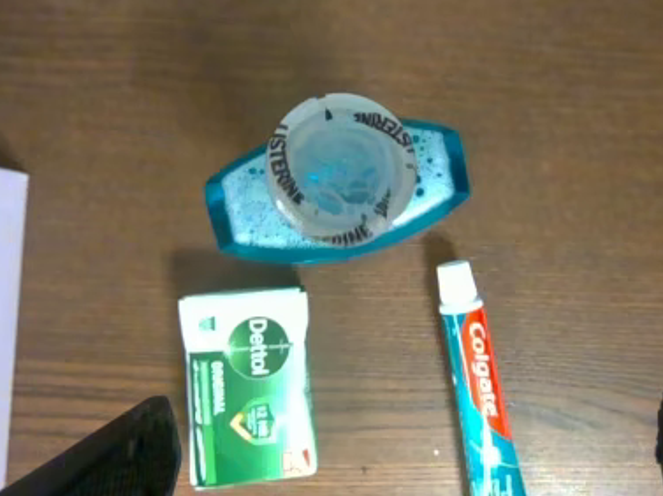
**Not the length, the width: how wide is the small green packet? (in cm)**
5.3 centimetres

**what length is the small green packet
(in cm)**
8.6 centimetres

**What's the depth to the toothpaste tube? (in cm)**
28.0 centimetres

